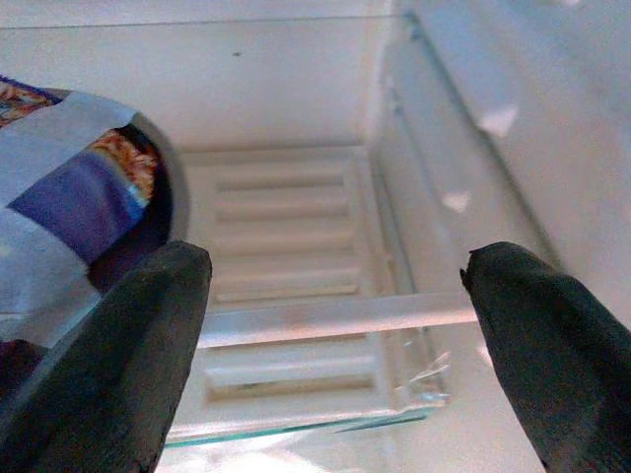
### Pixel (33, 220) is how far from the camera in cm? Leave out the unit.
12.8

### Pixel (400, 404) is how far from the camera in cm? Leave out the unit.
25.3

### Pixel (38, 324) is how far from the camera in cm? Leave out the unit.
12.0

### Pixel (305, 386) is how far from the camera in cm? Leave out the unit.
25.9

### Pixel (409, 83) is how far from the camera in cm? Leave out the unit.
27.3

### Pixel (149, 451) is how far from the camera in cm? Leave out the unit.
7.0

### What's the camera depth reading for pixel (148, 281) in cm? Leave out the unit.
7.3

